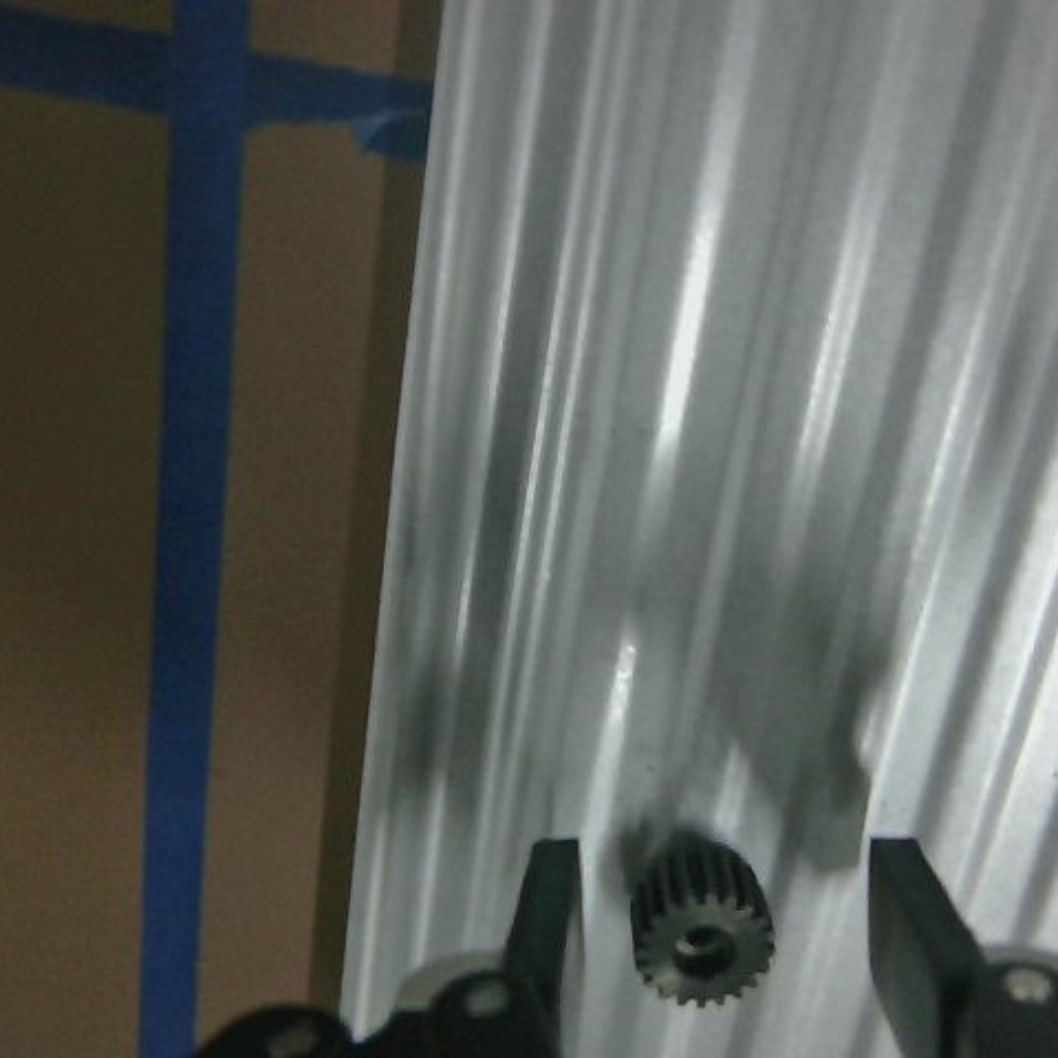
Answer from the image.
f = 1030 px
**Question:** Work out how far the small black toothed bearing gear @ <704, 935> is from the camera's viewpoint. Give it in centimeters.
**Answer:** 16 cm, roughly.

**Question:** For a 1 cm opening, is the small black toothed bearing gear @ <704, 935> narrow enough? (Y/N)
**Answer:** N

